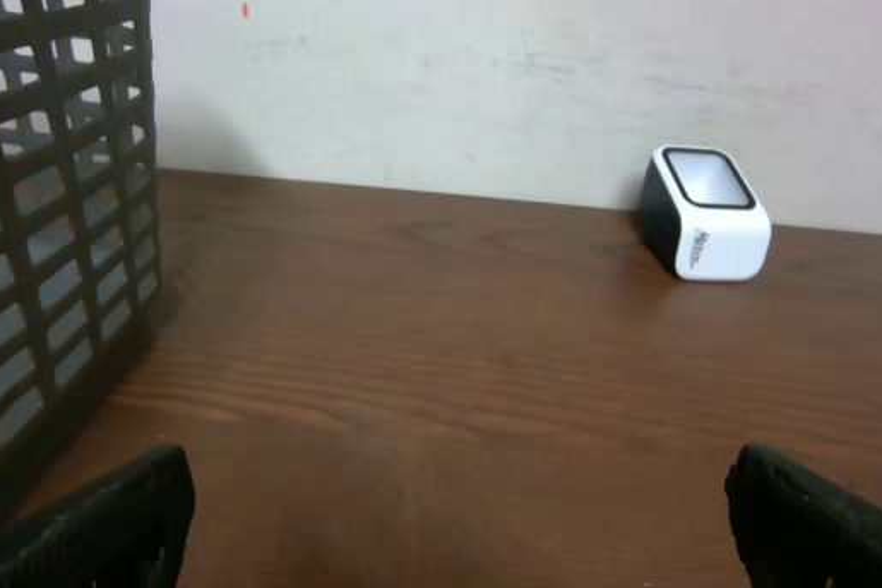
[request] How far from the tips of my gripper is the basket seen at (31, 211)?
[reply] 0.219 meters
